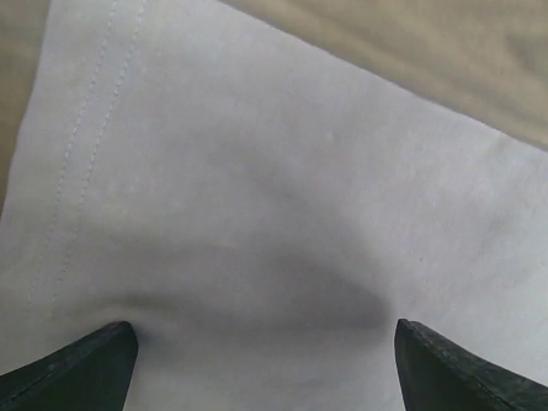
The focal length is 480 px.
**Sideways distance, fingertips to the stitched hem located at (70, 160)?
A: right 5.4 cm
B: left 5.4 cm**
B

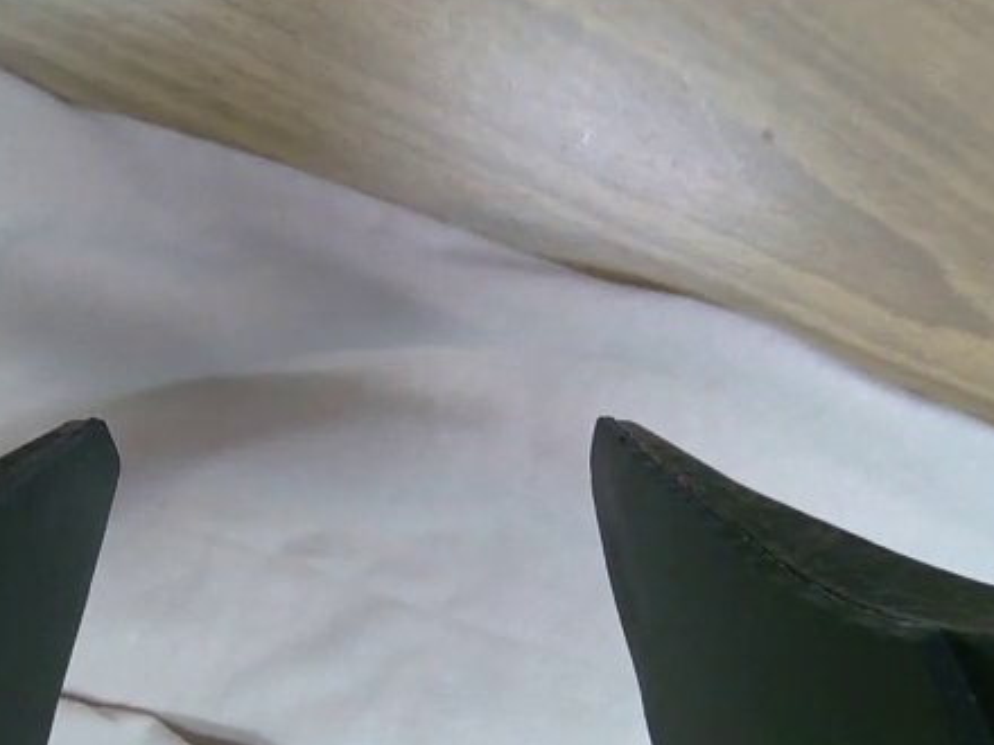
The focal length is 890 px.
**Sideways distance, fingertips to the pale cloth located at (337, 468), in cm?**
Left 0.5 cm

